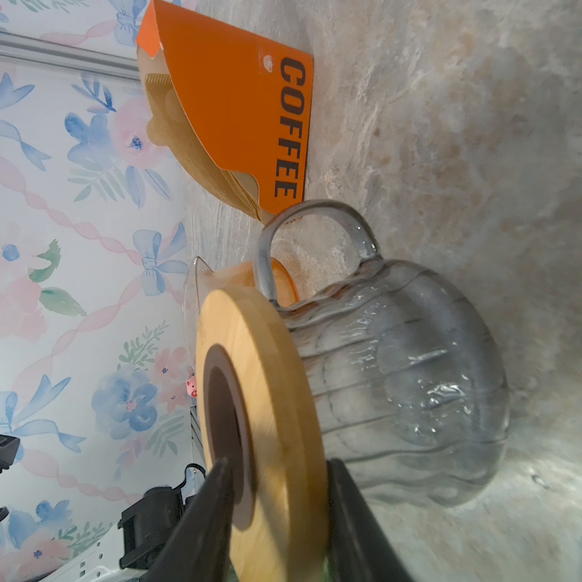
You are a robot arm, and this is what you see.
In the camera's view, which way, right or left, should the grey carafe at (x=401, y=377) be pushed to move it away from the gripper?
right
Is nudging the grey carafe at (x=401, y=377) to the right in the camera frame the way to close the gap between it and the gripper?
no
